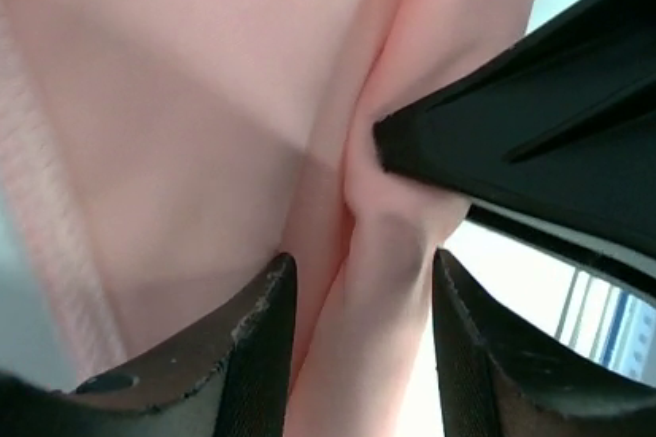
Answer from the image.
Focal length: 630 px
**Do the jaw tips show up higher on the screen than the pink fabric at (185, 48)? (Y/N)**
N

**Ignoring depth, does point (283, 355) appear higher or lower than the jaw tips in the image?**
lower

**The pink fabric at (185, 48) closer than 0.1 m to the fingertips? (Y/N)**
Y

